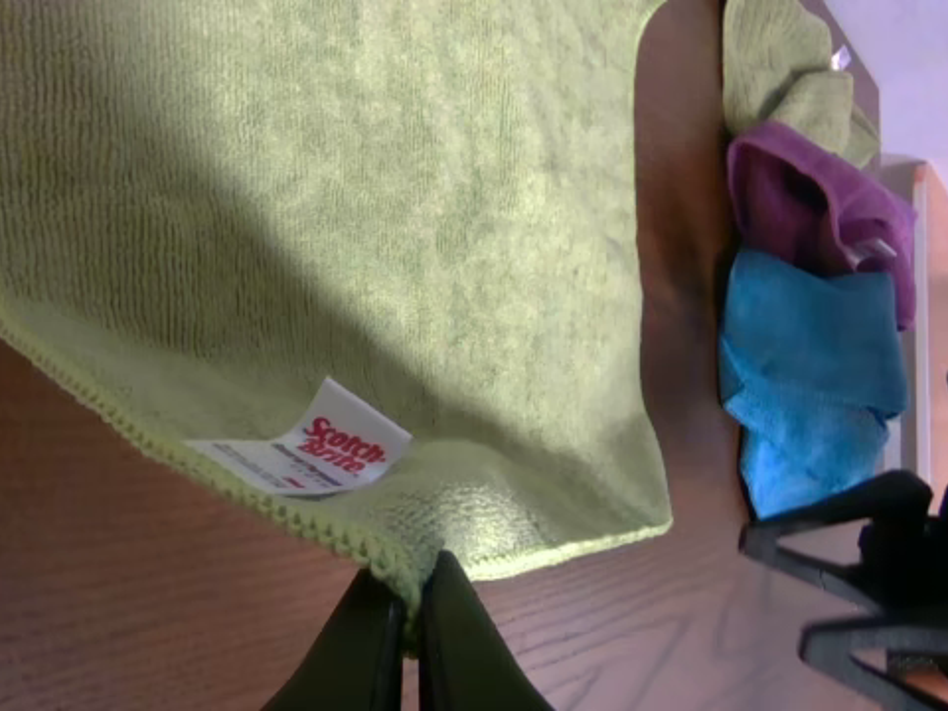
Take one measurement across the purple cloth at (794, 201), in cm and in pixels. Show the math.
Physical span ≈ 13.4 cm
Opposite edges: (726, 164), (911, 264)
Span in the image = sqrt((911 - 726)^2 + (264 - 164)^2) = 210 px
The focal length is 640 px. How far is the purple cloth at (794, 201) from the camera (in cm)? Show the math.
Distance = focal length * physical span / span in the image = 640 * 13.4 / 210 = 40.8 cm
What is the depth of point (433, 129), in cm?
23.0
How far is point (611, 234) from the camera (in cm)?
31.8
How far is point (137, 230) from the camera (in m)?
0.160
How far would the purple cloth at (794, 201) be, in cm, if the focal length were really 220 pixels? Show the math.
Distance = focal length * physical span / span in the image = 220 * 13.4 / 210 = 14.0 cm
